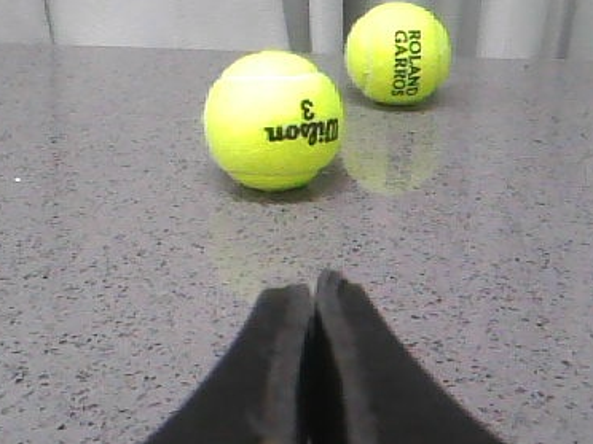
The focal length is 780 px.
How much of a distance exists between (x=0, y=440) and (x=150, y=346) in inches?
2.20

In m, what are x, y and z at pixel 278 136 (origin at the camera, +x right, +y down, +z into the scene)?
(-0.008, -0.039, 0.349)

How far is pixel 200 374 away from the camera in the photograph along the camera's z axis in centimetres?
25.5

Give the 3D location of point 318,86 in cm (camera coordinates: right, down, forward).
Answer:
(1.0, -6.3, 36.0)

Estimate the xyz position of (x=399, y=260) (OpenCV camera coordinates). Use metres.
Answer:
(0.043, 0.016, 0.326)

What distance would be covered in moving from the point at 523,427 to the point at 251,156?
0.172 meters

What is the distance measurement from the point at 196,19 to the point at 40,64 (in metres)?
0.128

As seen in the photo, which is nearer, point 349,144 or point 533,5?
point 349,144

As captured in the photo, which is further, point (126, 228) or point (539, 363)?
point (126, 228)

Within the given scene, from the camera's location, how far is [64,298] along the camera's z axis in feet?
0.973

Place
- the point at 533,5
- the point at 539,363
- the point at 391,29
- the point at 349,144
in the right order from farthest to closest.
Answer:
the point at 533,5 > the point at 391,29 > the point at 349,144 > the point at 539,363

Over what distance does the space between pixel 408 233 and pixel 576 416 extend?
0.407ft

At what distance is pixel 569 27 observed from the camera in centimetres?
63.5

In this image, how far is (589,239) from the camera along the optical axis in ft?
1.132

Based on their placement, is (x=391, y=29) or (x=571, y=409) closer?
(x=571, y=409)

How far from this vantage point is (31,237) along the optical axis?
0.338m

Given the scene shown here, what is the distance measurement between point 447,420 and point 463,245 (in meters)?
0.264

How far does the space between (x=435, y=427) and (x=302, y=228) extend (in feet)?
0.888

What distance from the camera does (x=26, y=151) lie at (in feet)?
1.402

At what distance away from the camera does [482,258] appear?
329 millimetres

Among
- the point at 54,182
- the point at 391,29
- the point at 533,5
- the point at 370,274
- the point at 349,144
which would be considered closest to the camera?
the point at 370,274

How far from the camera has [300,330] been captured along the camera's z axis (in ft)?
0.346

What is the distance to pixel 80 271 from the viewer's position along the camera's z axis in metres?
0.314
